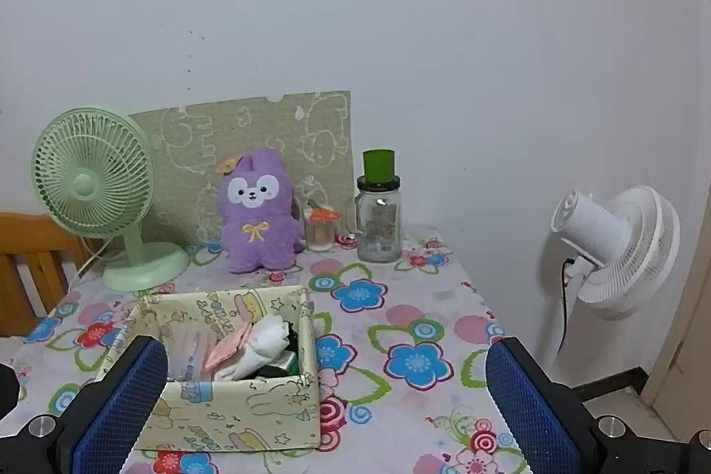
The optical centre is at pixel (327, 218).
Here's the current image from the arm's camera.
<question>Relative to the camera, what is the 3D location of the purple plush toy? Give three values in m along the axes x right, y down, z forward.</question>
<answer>(-0.107, 0.004, 0.667)</answer>
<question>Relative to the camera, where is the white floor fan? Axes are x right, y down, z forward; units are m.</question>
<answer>(0.586, 0.027, 0.619)</answer>
